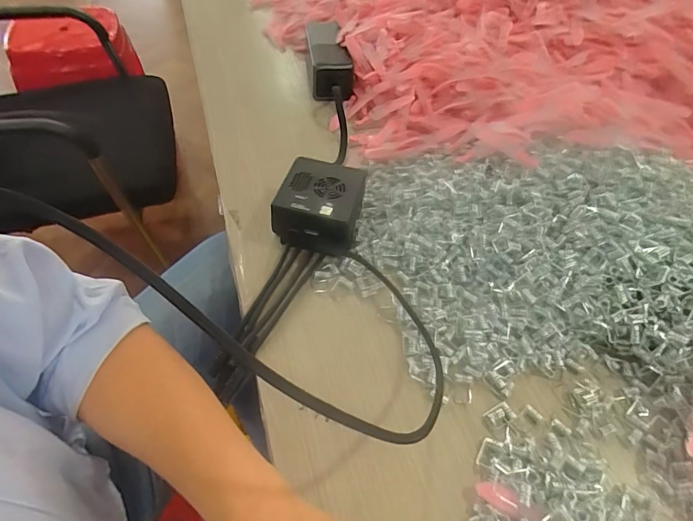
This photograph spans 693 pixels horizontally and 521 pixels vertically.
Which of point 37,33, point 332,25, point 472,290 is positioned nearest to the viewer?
point 472,290

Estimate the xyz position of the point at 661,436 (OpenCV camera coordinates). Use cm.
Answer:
(23.2, 12.9, 31.4)

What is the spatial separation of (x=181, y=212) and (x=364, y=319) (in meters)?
1.21

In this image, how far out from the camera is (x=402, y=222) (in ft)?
1.37

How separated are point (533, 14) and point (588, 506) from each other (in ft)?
1.95

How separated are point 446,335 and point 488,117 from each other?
0.28m

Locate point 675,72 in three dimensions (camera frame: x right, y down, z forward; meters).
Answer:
(0.412, -0.235, 0.537)

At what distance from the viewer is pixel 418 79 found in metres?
0.55

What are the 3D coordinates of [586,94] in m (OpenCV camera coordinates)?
(0.265, -0.183, 0.473)

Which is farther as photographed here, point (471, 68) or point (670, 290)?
point (471, 68)

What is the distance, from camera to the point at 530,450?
299 millimetres

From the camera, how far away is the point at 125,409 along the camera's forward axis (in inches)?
10.70

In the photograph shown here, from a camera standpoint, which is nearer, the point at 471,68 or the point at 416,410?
the point at 416,410

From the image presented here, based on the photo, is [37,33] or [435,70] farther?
[37,33]

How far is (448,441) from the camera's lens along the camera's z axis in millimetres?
309

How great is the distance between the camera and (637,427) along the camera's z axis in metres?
0.32

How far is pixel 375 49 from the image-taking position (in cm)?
56.7

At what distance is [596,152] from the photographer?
422mm

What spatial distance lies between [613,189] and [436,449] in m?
0.29

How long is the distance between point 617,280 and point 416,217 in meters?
0.18

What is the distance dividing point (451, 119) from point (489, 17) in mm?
197

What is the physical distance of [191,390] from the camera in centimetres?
29.1

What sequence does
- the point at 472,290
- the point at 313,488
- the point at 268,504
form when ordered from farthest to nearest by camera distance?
the point at 472,290 > the point at 313,488 > the point at 268,504
